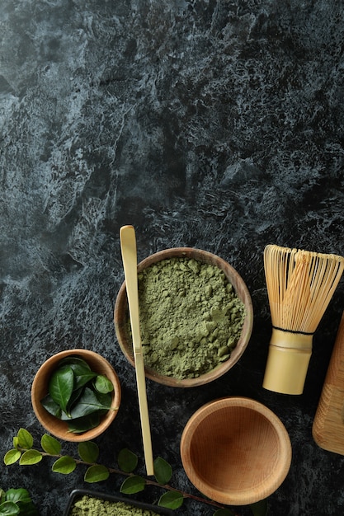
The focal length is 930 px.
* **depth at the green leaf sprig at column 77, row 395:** 678 millimeters
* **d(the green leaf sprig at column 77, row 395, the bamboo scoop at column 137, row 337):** 64 millimeters
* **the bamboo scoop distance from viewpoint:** 661 millimeters
